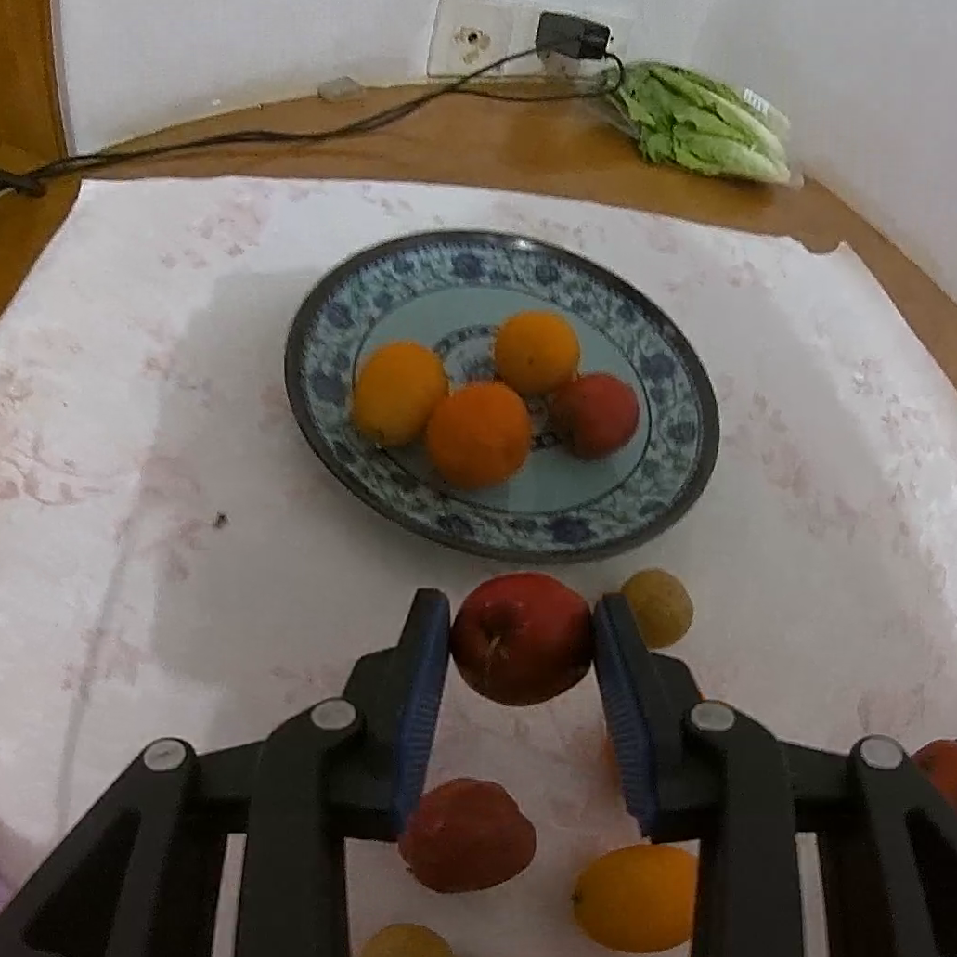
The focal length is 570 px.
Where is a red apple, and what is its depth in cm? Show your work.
Position in the image: (594, 414)
Opposite edges: (558, 434), (637, 394)
Size in the image = sqrt((637 - 558)^2 + (434 - 394)^2) = 89 px
Actual size: about 3.3 cm
Distance from the camera = focal length * actual size / size in the image = 570 * 3.3 / 89 = 21.1 cm
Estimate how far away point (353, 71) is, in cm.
40.1
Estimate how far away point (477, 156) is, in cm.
37.3
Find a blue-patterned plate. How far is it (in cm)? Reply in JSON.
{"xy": [632, 518], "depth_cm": 19.7}
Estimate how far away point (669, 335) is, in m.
0.257
